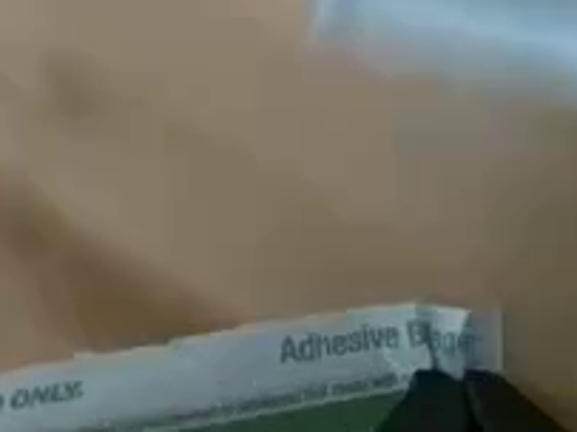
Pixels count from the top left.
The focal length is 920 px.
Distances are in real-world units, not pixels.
### Work out how far the spot at pixel 416,44 is from the spot at pixel 251,311.
~3.4 centimetres

### What distance is the spot at pixel 410,282 from the camera at?
~9.4 centimetres

### From the camera, how far is the spot at pixel 416,44?
~9.1 centimetres

